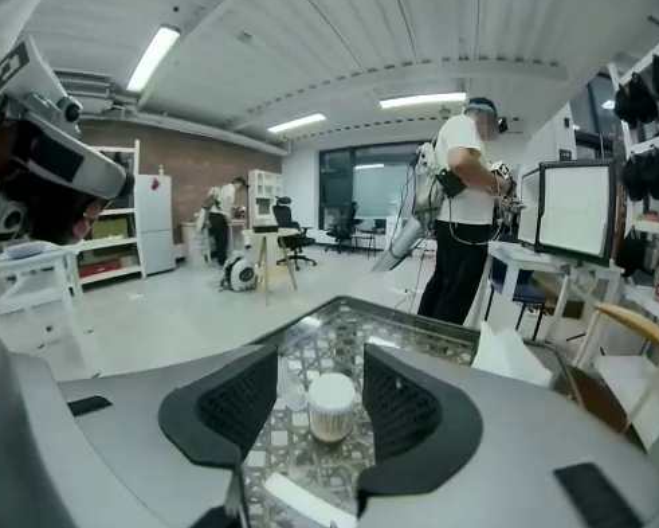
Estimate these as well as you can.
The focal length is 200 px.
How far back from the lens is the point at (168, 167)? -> ~2.77 metres.
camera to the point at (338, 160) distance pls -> ~4.71 metres.
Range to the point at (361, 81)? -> ~2.12 metres.
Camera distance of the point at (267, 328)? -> ~1.59 metres.
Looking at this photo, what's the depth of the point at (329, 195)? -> ~5.01 metres.
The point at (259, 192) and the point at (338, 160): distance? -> ~2.13 metres.
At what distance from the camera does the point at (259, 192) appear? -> ~4.48 metres.
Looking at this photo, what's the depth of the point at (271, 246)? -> ~3.80 metres.
